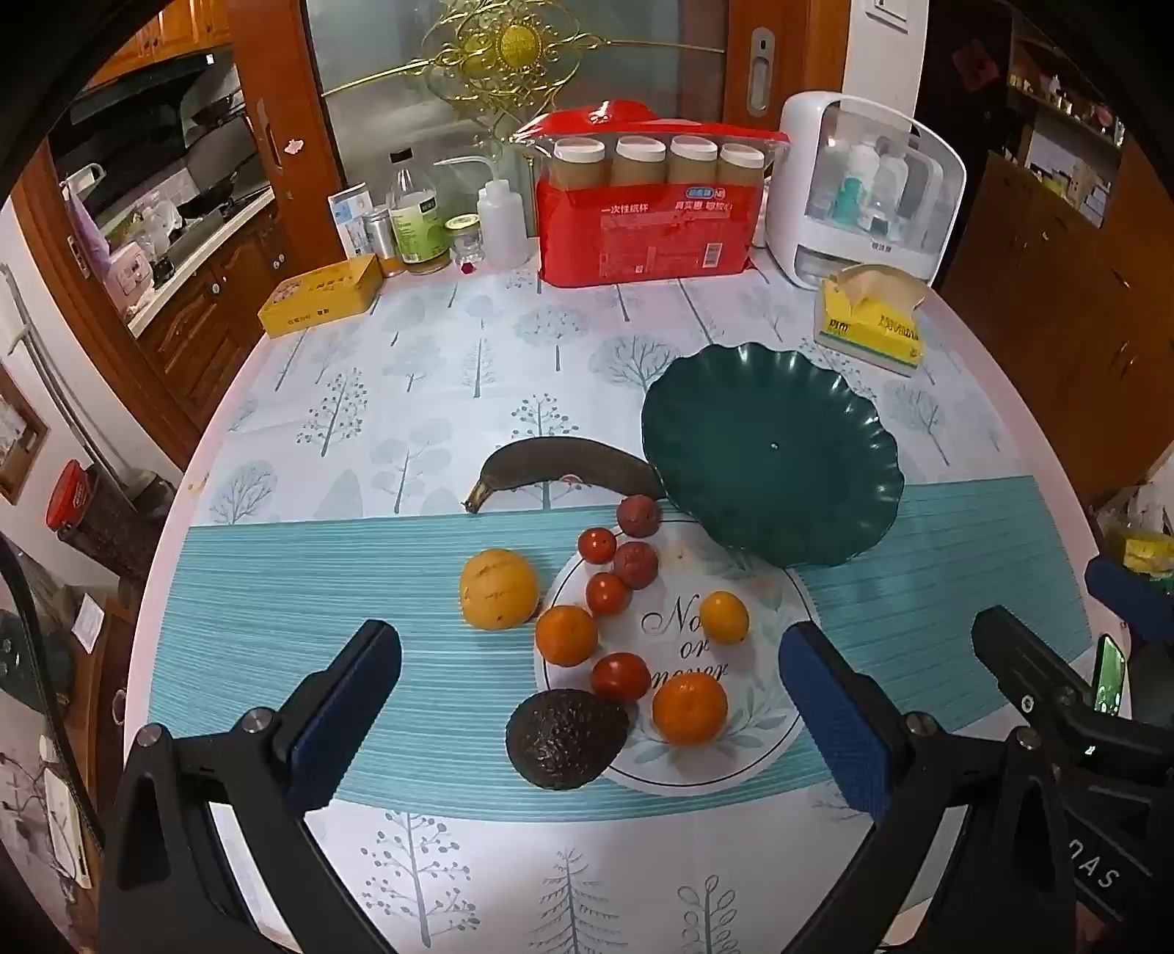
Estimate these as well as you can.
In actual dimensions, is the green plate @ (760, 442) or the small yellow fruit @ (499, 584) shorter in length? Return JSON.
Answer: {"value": "small yellow fruit"}
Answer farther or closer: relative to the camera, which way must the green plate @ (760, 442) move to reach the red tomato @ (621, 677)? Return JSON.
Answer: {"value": "closer"}
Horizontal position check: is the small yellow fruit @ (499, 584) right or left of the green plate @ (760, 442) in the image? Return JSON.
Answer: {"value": "left"}
